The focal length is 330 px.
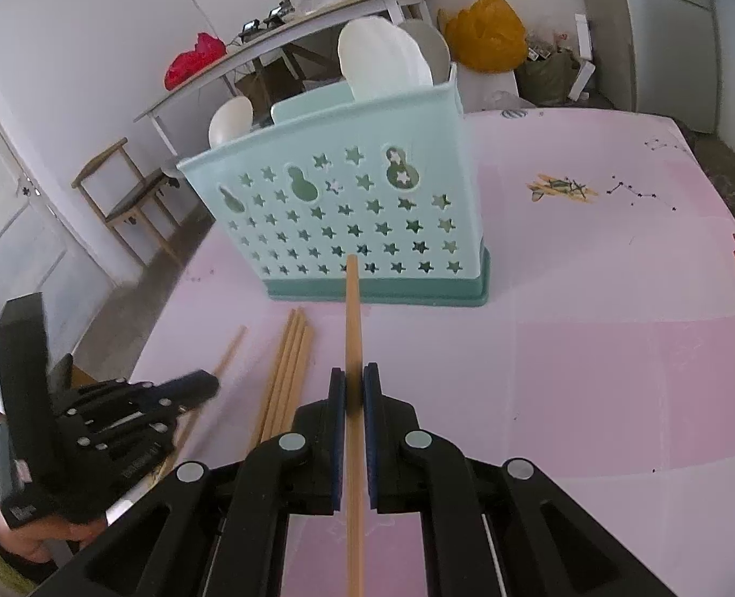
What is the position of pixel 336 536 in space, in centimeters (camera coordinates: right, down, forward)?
(-1.5, 12.8, 14.4)

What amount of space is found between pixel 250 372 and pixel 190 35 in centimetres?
261.0

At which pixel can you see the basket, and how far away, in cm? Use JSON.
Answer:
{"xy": [355, 222], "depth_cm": 19.1}

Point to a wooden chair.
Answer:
(129, 194)

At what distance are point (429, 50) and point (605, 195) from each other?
221 mm

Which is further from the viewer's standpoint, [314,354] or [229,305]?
[229,305]

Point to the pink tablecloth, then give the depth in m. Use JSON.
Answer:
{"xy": [623, 372], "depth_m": 0.148}

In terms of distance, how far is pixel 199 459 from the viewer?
0.648 feet

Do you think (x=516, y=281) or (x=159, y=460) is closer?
(x=159, y=460)

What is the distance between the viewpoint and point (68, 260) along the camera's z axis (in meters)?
1.307

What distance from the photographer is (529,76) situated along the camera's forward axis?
123.8cm

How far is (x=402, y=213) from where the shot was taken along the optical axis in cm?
17.5

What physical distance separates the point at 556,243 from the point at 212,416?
294mm

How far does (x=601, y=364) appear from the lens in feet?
0.515

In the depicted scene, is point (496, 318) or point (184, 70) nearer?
point (496, 318)

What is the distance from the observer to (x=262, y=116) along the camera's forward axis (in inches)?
51.57

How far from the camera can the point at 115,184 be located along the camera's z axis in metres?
1.330

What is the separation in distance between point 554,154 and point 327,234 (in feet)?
0.904

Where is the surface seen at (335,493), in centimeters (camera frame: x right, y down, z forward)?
(-0.7, 4.5, 6.7)

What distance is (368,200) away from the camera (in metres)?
0.174
